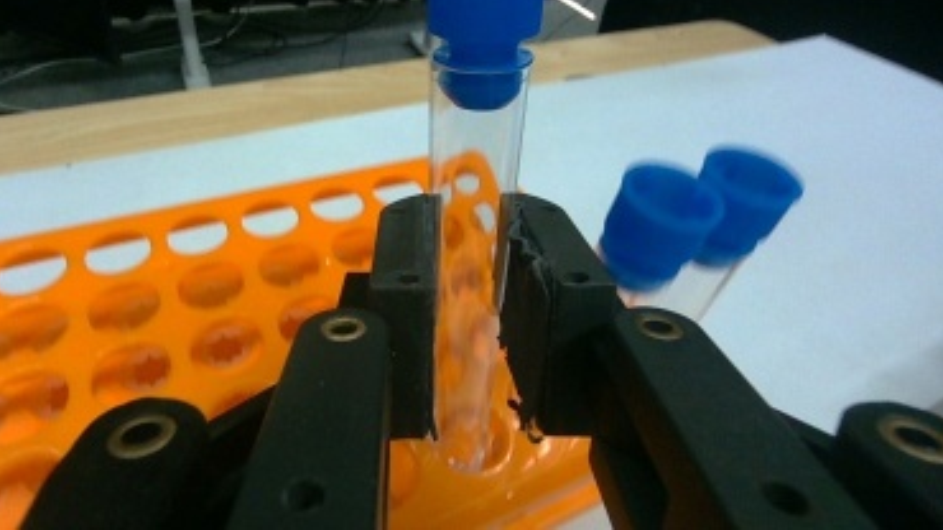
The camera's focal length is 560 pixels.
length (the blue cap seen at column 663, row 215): 2 cm
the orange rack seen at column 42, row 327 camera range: 14 cm
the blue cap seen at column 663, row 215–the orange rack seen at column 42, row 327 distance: 15 cm
